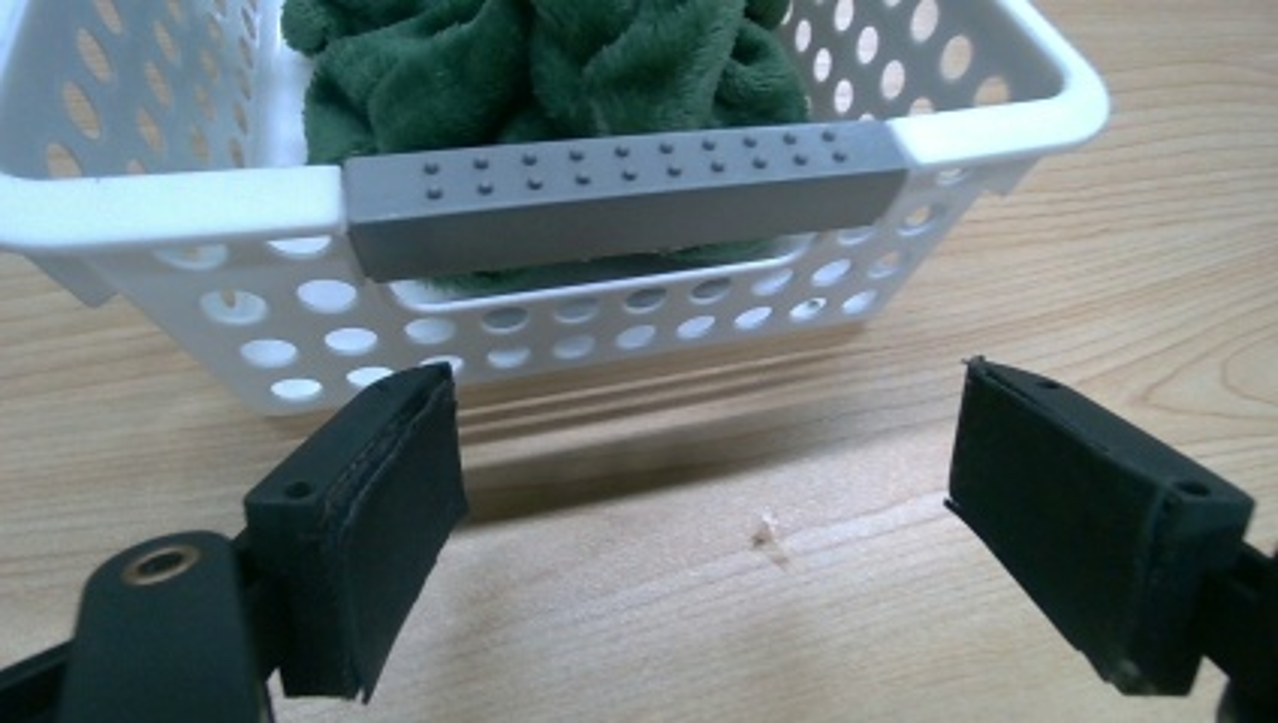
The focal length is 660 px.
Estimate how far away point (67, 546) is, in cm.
12.7
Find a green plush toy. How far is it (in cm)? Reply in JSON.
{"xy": [444, 73], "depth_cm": 14.3}
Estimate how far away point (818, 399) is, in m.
0.162
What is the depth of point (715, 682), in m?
0.126
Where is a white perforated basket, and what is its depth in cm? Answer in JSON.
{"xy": [167, 206], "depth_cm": 7.9}
